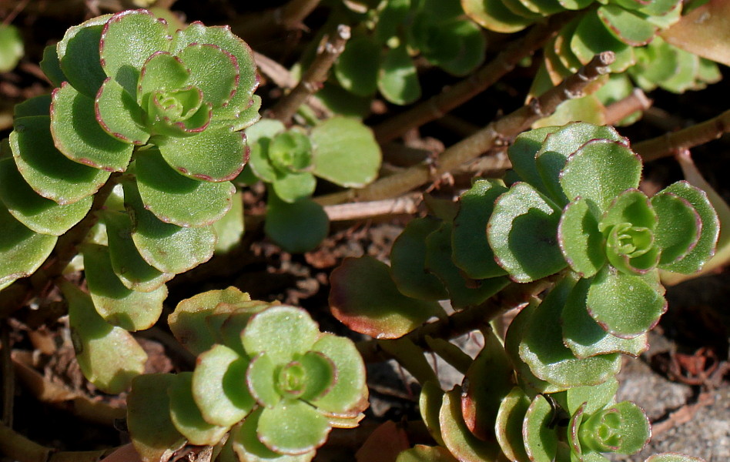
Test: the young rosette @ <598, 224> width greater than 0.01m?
Yep.
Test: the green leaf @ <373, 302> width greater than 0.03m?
Nope.
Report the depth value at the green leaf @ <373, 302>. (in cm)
18.3
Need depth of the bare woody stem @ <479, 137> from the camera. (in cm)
22.4
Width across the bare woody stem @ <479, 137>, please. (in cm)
0.4
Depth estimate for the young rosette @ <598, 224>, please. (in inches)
6.4
